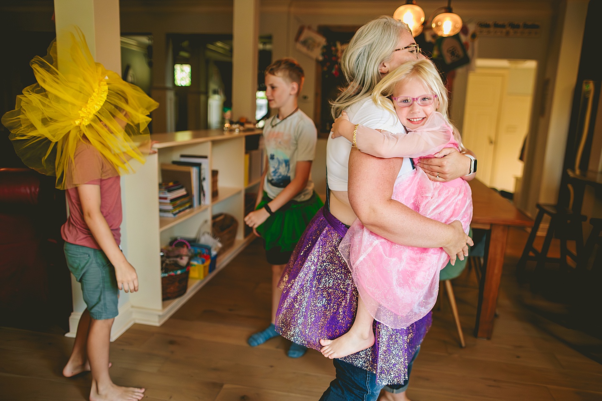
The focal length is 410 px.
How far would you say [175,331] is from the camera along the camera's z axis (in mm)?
2355

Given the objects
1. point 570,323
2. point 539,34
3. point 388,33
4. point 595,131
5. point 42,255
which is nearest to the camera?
point 388,33

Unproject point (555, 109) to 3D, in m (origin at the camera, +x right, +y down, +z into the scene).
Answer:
(3.01, -1.08, 4.89)

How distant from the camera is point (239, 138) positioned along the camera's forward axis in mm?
3691

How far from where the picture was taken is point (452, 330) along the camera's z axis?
8.37 feet

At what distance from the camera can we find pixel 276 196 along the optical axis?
7.06 ft

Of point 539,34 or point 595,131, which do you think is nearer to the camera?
point 595,131

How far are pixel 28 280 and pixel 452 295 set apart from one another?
2.35m

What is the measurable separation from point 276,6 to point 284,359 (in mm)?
4823

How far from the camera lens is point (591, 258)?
140 inches

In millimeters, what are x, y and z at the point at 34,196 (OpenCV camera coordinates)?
(-1308, -19, 2023)

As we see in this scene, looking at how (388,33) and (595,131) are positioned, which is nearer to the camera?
(388,33)

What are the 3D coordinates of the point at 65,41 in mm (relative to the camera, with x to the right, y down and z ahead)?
(-926, -627, 1622)

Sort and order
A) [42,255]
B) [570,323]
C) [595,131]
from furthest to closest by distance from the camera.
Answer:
[595,131]
[570,323]
[42,255]

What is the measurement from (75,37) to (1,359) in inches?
61.2

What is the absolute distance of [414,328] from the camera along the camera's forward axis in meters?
1.31

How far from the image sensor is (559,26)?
491cm

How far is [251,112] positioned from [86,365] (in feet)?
9.87

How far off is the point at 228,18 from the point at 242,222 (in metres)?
3.29

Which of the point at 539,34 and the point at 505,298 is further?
the point at 539,34

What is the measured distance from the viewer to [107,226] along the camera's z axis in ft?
5.12

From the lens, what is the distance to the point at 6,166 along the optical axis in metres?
2.24

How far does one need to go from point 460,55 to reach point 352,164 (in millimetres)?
4903
